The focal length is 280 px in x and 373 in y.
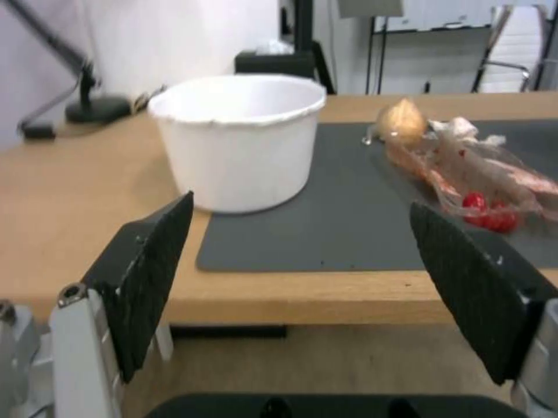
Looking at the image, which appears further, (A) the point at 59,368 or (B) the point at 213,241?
(B) the point at 213,241

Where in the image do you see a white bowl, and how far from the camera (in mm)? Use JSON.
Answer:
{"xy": [239, 140], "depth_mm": 303}

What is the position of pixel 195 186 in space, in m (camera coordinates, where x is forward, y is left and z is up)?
(0.345, 0.102, 0.021)

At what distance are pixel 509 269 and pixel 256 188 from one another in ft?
0.903

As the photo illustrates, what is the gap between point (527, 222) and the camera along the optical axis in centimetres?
31.8

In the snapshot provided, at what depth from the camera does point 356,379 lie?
107.4 cm

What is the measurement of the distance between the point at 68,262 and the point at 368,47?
3.020 metres

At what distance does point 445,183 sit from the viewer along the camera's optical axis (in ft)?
1.179

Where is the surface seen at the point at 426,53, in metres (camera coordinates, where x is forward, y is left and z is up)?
(2.808, -1.494, 1.178)

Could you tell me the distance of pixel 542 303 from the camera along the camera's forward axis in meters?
0.073

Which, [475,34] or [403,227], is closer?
[403,227]

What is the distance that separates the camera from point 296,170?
1.166 ft

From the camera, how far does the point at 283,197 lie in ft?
1.187

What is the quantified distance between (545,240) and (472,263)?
11.76 inches

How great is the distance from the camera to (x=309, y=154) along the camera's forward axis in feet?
1.201

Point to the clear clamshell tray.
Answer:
(477, 181)

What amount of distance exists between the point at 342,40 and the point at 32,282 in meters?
2.977

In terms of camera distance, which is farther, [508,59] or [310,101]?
[508,59]

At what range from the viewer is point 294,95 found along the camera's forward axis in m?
0.441
